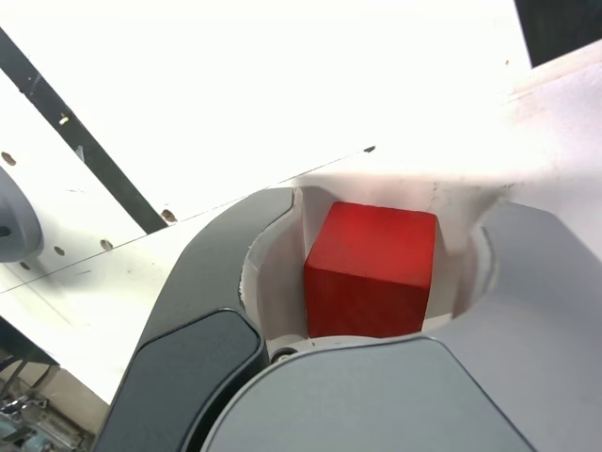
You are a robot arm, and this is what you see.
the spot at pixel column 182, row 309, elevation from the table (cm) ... 8
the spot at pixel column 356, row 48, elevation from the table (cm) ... 0
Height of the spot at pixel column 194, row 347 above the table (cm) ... 9
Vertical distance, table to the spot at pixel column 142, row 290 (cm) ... 0
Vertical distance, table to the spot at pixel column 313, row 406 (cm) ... 10
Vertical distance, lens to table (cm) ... 12
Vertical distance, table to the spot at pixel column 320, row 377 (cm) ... 9
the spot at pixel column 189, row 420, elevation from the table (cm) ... 10
